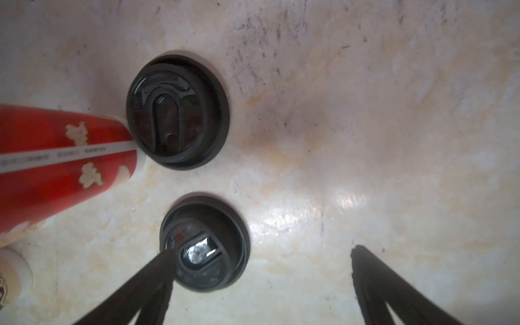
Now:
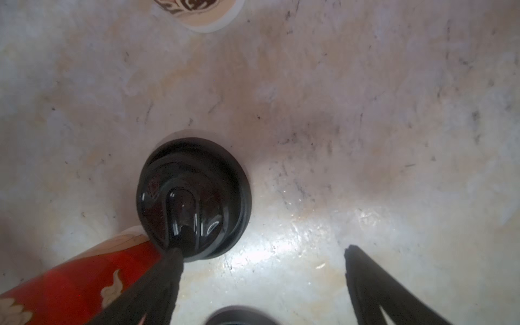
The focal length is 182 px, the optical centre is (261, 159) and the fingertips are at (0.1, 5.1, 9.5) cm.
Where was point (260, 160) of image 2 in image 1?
[219, 45]
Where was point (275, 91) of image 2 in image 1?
out of view
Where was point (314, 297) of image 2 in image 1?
[264, 178]
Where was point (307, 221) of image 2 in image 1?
[258, 106]
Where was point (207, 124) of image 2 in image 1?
[172, 11]
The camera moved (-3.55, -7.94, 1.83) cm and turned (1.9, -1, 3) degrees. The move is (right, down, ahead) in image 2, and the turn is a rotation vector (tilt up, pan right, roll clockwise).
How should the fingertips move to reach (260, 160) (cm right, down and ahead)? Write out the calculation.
In image 1: (219, 45)
Lens distortion: small, but non-square pixels can throw off triangulation
Depth by eye ≈ 13.3 cm
Right of the camera = (x - centre x) * depth / focal length = (260 - 261) * 13.3 / 182 = -0.1 cm
Down from the camera = (y - centre y) * depth / focal length = (160 - 159) * 13.3 / 182 = 0.1 cm
Offset = (right, down, depth) - fingertips = (-0.1, 0.1, 13.3) - (0.1, 5.1, 9.5) = (-0.2, -5.0, 3.8) cm
Is that point where the fingertips would close? no
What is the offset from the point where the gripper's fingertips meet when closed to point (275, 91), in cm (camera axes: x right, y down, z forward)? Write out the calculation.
In image 1: out of view, so can't triangulate
Depth by eye ≈ 12.4 cm
Right of the camera ≈ 0.9 cm
Down from the camera ≈ -4.3 cm
Offset = (right, down, depth) - fingertips = (0.9, -4.3, 12.4) - (0.1, 5.1, 9.5) = (0.8, -9.4, 2.9) cm
Is that point where the fingertips would close? no
